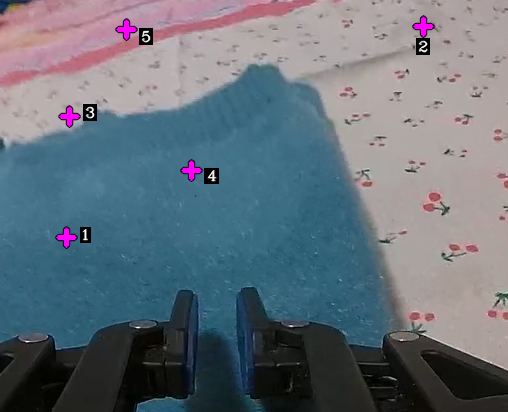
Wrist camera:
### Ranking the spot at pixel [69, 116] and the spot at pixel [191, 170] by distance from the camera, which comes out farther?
The spot at pixel [69, 116].

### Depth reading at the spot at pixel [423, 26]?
42.4 cm.

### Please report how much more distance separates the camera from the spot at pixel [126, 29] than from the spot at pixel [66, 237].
37.7 cm.

